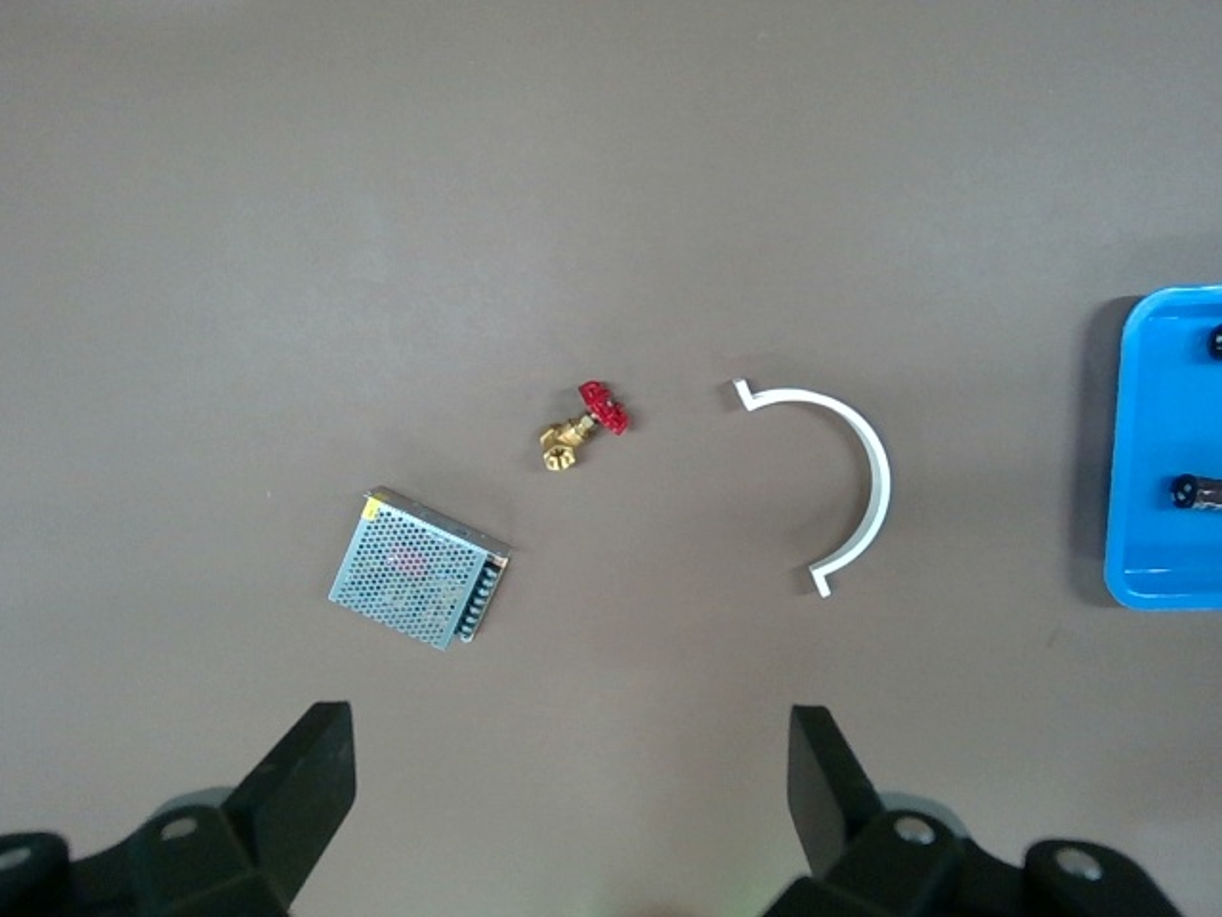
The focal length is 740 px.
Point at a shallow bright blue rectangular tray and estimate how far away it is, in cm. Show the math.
Pixel: (1165, 549)
Opposite edges: (1163, 291), (1163, 610)
Apparent size = 610 - 291 = 319 px
True size: about 25.9 cm
Depth = focal length * true size / apparent size = 740 * 25.9 / 319 = 60.1 cm
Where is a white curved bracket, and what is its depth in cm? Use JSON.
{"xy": [753, 400], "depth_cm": 60.1}
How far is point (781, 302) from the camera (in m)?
0.61
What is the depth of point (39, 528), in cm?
66.2
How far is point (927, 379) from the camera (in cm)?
61.8
